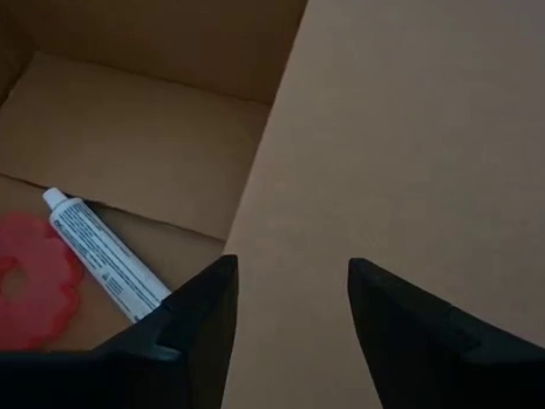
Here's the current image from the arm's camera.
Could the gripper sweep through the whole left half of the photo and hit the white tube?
yes
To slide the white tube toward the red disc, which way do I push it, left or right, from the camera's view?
left
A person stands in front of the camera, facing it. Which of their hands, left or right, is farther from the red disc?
left
